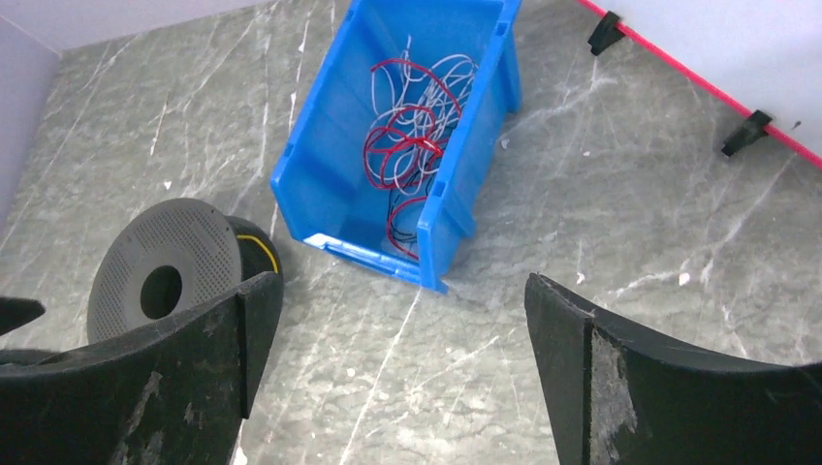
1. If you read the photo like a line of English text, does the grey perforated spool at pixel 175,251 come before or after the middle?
before
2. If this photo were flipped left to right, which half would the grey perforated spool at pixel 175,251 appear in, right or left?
right
